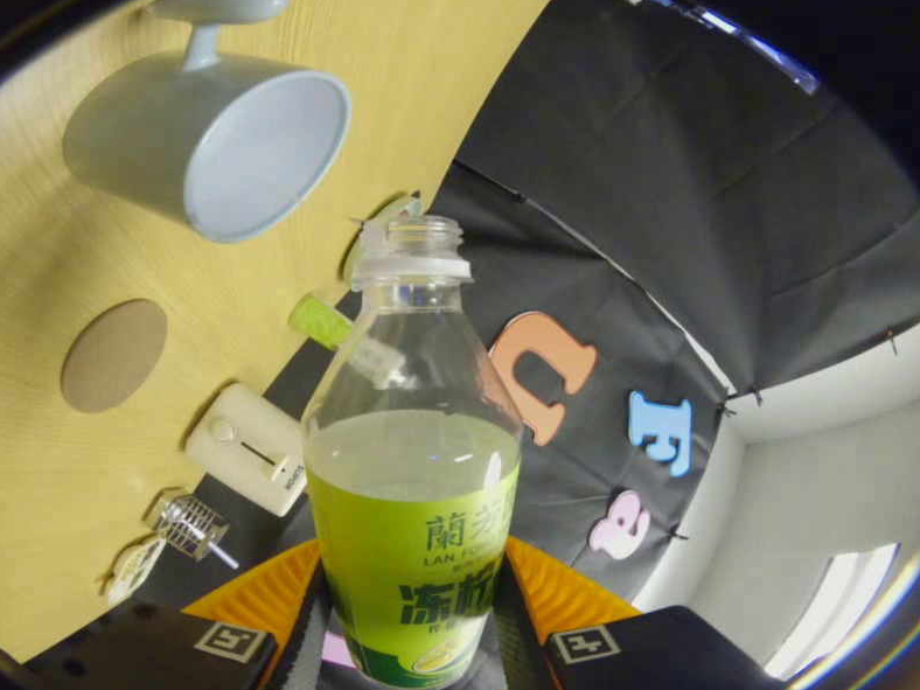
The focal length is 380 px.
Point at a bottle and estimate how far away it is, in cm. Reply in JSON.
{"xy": [413, 475], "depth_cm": 8.3}
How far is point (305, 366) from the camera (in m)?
0.713
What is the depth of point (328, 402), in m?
0.093
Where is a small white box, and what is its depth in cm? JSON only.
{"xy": [249, 447], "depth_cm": 43.0}
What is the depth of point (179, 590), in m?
0.572
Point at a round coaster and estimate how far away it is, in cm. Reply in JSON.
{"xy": [116, 354], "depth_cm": 25.4}
